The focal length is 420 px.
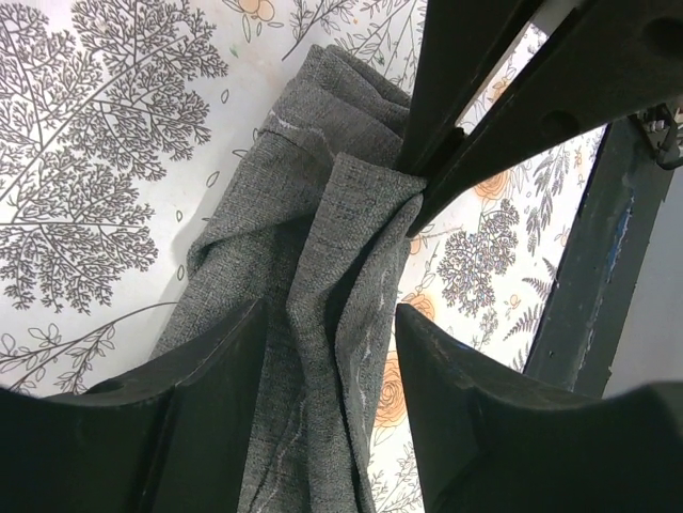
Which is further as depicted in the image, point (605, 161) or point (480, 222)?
point (605, 161)

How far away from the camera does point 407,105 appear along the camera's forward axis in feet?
0.575

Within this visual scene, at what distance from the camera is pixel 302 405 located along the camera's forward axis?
0.172m

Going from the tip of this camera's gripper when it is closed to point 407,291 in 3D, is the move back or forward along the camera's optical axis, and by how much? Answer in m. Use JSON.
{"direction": "forward", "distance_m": 0.075}

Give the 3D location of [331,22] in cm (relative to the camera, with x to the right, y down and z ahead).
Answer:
(-0.1, -10.7, 18.8)

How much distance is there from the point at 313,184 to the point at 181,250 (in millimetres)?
56

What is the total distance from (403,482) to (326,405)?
0.114 metres

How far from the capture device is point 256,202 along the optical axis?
15.4 centimetres

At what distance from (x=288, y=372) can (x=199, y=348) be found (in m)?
0.079

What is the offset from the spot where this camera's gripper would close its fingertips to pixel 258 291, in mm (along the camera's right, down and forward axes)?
(-28, -6, 14)

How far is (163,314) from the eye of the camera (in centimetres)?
15.6

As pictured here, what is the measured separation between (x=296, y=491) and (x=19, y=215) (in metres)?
0.144

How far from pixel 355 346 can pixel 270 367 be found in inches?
1.56

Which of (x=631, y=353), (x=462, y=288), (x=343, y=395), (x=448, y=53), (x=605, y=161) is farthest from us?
(x=631, y=353)

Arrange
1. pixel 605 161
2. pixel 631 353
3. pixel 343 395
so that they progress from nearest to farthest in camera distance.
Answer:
pixel 343 395
pixel 605 161
pixel 631 353

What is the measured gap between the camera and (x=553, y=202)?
30.0 cm

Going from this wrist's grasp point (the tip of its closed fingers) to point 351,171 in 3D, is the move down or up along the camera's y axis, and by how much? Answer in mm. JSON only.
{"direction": "up", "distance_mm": 45}

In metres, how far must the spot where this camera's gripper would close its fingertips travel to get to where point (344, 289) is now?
0.010

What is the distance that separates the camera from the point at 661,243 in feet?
1.364

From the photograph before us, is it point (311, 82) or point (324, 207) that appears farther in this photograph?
point (311, 82)

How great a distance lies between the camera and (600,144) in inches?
13.23

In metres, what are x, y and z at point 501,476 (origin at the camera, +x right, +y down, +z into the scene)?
(0.024, 0.031, 0.060)

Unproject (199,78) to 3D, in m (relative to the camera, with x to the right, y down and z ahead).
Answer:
(-0.051, -0.069, 0.157)

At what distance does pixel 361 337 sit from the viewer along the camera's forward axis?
15.3cm

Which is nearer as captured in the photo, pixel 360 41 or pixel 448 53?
pixel 448 53

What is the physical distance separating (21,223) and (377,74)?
0.464ft

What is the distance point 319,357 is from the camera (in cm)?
14.8
